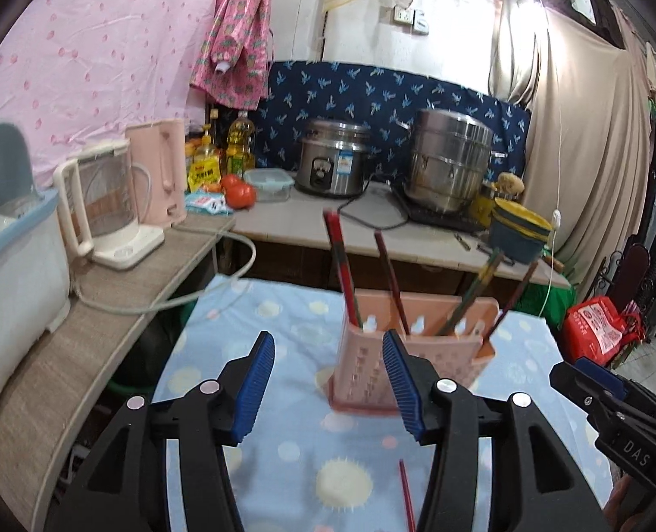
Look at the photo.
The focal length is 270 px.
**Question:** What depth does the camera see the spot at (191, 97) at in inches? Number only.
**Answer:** 30.4

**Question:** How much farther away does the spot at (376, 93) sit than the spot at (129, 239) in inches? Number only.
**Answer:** 19.5

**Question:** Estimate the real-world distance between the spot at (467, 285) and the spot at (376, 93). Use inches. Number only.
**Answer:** 32.3

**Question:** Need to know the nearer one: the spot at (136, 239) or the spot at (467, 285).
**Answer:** spot at (136, 239)

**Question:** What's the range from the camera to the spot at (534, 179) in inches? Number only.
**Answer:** 33.0

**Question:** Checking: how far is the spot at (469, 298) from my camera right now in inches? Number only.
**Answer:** 10.3

